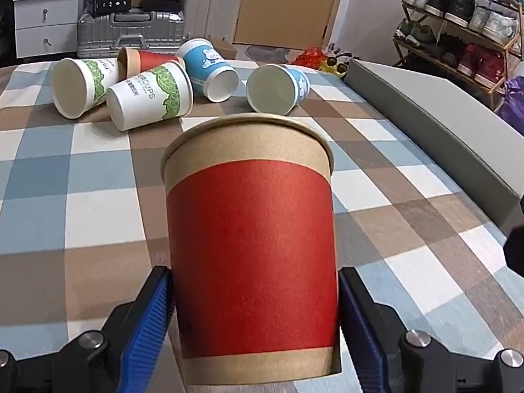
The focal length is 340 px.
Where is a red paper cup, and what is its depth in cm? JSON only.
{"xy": [249, 200], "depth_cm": 10.0}
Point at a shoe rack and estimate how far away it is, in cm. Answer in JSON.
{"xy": [511, 51], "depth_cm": 104.5}
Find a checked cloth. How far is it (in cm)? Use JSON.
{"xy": [14, 222], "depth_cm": 22.2}
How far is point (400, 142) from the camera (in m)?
0.477
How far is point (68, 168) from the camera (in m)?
0.285
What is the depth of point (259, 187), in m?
0.102
